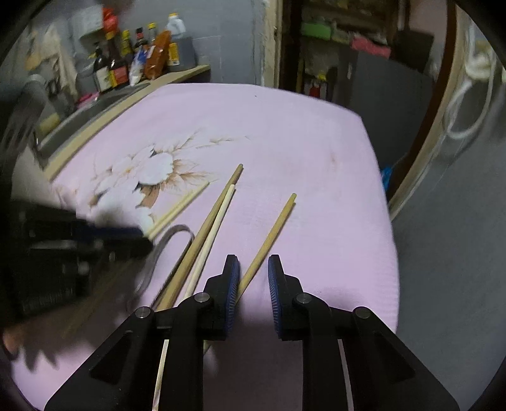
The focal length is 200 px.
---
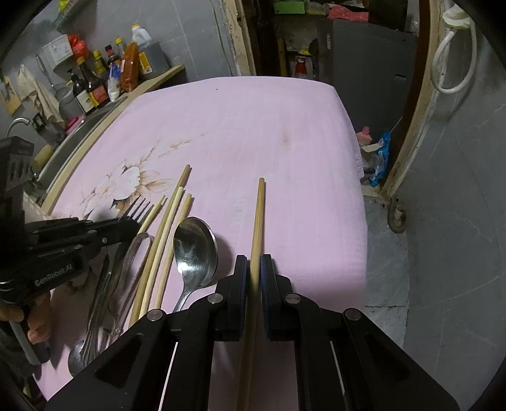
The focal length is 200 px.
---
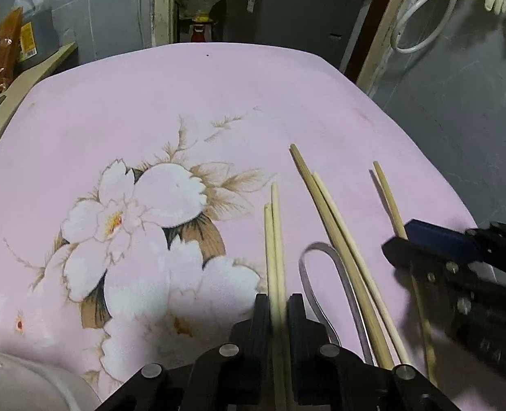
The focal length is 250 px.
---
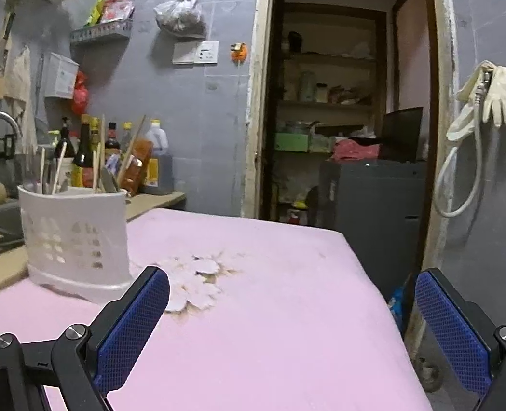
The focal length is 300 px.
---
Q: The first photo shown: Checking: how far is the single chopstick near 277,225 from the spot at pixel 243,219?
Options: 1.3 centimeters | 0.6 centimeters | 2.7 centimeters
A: 2.7 centimeters
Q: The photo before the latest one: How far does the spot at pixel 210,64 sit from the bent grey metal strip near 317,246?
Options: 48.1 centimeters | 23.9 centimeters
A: 23.9 centimeters
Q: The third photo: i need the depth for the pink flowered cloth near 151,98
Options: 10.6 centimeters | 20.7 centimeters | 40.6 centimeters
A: 20.7 centimeters
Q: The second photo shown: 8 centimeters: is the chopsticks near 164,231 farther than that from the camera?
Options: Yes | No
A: Yes
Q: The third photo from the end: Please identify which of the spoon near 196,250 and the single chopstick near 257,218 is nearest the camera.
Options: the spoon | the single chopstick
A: the spoon
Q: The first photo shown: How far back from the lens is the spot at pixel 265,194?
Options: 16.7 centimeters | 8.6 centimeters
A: 16.7 centimeters
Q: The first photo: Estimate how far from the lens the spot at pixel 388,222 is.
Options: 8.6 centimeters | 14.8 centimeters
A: 14.8 centimeters
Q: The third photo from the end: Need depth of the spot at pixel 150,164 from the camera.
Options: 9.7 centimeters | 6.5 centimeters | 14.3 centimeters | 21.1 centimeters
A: 21.1 centimeters
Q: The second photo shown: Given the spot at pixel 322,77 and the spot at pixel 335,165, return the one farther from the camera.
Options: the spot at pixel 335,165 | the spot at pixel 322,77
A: the spot at pixel 322,77
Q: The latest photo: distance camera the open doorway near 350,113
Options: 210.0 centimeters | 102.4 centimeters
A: 210.0 centimeters
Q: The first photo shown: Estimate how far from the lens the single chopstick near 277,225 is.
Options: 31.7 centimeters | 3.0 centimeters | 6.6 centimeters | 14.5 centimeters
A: 14.5 centimeters
